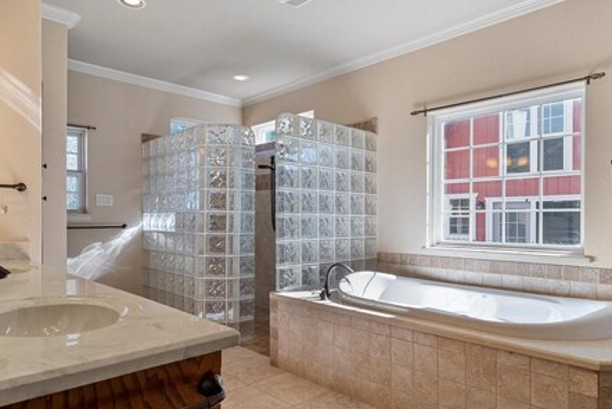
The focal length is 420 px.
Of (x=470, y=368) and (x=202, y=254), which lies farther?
(x=202, y=254)

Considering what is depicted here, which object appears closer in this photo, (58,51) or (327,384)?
(327,384)

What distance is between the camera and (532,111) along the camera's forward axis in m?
2.94

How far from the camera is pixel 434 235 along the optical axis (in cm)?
338

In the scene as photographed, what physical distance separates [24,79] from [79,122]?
154cm

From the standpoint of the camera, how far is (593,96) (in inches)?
102

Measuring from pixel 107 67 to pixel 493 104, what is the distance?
3449 millimetres

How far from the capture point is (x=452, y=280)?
3162 millimetres

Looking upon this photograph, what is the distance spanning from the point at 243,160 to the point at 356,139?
3.22ft

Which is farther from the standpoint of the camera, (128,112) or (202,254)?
(128,112)

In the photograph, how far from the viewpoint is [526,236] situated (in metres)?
2.93

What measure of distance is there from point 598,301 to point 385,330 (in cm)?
130

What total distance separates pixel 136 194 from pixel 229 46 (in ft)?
5.72

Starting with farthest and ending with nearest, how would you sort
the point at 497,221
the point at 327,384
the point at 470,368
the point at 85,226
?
the point at 85,226, the point at 497,221, the point at 327,384, the point at 470,368

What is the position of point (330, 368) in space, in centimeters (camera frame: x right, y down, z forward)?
(15, 100, 255)

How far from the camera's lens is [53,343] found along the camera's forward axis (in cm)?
83

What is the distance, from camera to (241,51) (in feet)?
12.4

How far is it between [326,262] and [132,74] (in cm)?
273

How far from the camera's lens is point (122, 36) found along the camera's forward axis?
3.47m

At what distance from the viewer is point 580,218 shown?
2652 millimetres

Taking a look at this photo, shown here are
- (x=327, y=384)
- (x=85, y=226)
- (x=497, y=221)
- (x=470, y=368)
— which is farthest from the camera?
(x=85, y=226)

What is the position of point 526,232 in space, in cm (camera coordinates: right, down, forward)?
(154, 20, 293)

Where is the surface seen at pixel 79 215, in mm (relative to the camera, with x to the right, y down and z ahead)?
(-2071, 107, 3904)
